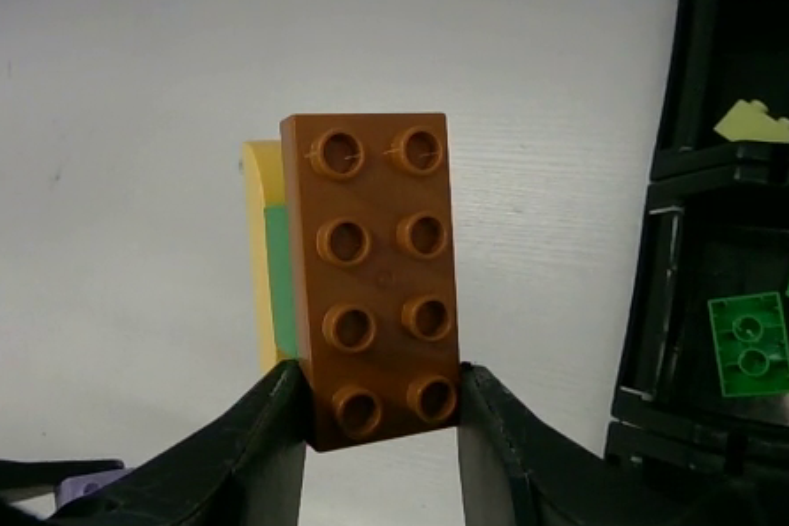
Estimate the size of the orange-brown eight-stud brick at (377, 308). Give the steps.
Physical size ≈ 6.1 cm
Edges: (362, 114), (387, 437)
Size in pixels = √((387 - 362)² + (437 - 114)²) = 324 px
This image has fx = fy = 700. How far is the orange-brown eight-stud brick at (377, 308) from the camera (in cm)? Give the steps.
Distance = focal length × physical size / size in pixels = 700 × 6.1 / 324 = 13.2 cm
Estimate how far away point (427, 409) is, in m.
0.135
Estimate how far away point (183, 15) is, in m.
0.546
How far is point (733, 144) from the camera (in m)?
0.295
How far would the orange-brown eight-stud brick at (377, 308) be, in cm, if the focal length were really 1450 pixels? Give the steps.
Distance = focal length × physical size / size in pixels = 1450 × 6.1 / 324 = 27.3 cm
